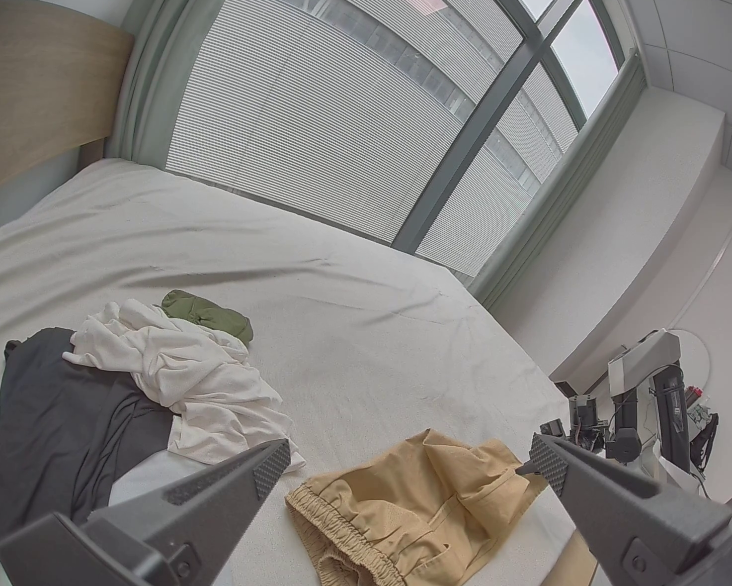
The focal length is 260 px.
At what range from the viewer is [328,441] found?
0.362 metres

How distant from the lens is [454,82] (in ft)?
3.783

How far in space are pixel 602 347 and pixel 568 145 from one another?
72.09 inches

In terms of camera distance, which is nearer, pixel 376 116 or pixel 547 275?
pixel 376 116

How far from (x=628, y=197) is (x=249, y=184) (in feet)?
8.425

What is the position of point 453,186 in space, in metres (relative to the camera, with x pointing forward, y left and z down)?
(1.412, -0.502, -0.638)

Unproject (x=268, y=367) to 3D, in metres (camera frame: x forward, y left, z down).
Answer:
(0.428, 0.171, 0.126)

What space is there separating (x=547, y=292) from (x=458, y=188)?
115.0cm

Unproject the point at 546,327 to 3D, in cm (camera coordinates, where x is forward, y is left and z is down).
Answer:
(174.0, -144.5, 26.3)

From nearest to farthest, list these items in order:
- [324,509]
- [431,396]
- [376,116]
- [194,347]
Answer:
[324,509] → [194,347] → [431,396] → [376,116]

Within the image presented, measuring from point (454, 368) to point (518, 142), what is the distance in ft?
5.169

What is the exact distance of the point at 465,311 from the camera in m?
1.183

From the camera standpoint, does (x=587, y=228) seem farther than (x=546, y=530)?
Yes

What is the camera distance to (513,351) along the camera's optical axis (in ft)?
3.483

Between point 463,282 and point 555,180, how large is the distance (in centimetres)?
107.1

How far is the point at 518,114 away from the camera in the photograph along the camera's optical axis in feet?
4.131

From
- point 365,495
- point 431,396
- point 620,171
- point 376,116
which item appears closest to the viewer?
point 365,495

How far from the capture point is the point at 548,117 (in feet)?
4.309

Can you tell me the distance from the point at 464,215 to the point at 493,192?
265 millimetres

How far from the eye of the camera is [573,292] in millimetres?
1605

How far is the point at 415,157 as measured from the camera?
4.517 feet

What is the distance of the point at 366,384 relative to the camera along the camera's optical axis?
1.637 feet

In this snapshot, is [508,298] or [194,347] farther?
[508,298]
